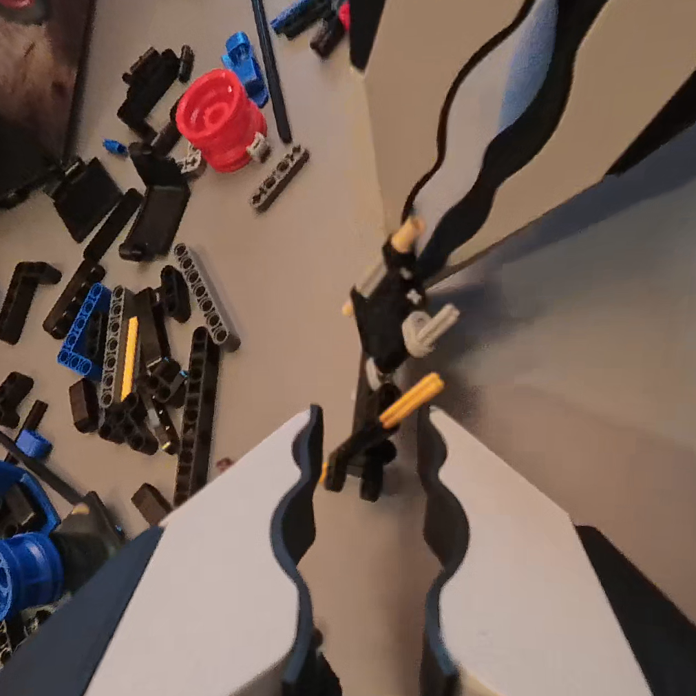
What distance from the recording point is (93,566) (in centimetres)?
20.2

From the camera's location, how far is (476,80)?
22.4cm

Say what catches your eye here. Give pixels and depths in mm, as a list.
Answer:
- blue wheel [10,573]: 190 mm
- red wheel [219,119]: 255 mm
- assembly [386,326]: 153 mm

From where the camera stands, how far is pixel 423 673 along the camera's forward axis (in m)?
0.070

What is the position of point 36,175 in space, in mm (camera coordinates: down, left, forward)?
(-76, 153, 309)

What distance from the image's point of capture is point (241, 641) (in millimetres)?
67

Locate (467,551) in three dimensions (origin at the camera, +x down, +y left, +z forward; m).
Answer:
(0.033, -0.019, 0.082)

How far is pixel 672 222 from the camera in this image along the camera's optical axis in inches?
6.68

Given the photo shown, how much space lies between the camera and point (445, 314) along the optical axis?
13.7cm

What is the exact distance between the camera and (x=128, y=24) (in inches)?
13.31

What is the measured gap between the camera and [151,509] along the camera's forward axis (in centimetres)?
20.1

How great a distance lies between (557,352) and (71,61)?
0.956 ft
